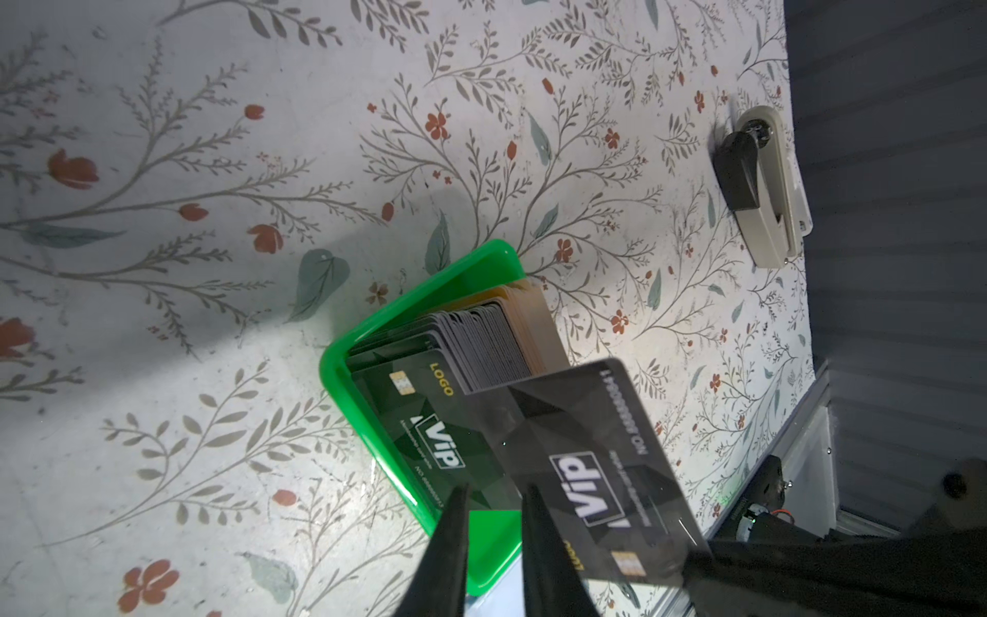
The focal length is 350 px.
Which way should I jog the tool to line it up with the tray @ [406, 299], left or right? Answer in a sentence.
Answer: In the photo, the tray @ [406, 299] is found to the left of the gripper.
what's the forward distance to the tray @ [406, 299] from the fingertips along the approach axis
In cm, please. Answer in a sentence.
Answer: The approach-axis offset between the TCP and the tray @ [406, 299] is 6.3 cm.
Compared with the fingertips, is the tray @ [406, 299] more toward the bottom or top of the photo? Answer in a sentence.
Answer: The tray @ [406, 299] is nearer the top of the photo than the fingertips.
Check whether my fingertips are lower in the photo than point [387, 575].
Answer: No.
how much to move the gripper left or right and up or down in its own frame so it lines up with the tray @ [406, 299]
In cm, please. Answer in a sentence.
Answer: The in-plane displacement from the gripper axis to the tray @ [406, 299] amounts to 3.3 cm to the left and 3.0 cm up.
